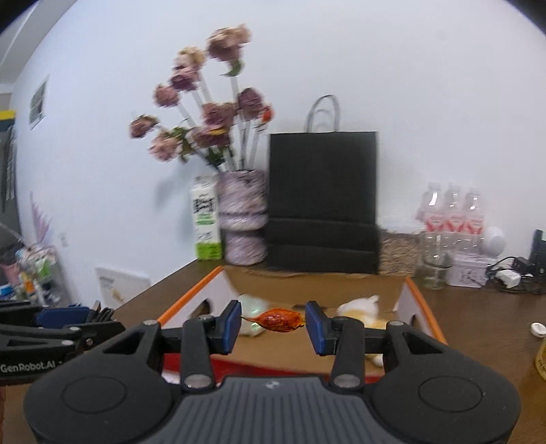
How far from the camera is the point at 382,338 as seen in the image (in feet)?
0.286

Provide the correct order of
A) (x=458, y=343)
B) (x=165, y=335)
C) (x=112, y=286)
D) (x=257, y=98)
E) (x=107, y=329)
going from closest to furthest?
(x=165, y=335) → (x=107, y=329) → (x=458, y=343) → (x=257, y=98) → (x=112, y=286)

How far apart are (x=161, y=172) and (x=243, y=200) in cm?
40.2

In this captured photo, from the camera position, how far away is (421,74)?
0.459m

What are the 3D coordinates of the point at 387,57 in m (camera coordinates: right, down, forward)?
(0.296, -0.492, 0.474)

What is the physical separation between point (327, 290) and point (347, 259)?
0.164 m

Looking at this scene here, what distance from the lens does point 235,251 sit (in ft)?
2.130

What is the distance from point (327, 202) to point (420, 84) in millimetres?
417

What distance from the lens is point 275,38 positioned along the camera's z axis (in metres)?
0.545

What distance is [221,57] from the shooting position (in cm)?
36.0

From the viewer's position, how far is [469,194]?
0.499 metres

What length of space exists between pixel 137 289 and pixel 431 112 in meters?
1.234

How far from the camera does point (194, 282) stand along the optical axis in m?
0.556

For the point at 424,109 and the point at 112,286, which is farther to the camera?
the point at 112,286

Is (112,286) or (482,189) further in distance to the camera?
(112,286)

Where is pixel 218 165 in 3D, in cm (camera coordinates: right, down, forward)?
(-13.6, -20.1, 59.5)

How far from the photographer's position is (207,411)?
1.75 inches

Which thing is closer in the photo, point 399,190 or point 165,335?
point 165,335

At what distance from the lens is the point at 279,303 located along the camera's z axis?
0.445m

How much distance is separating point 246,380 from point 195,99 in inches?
32.67

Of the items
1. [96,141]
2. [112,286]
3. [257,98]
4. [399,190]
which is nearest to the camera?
[257,98]

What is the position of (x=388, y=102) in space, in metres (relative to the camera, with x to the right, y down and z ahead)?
(0.290, -0.364, 0.517)

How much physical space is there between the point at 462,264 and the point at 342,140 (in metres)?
0.385
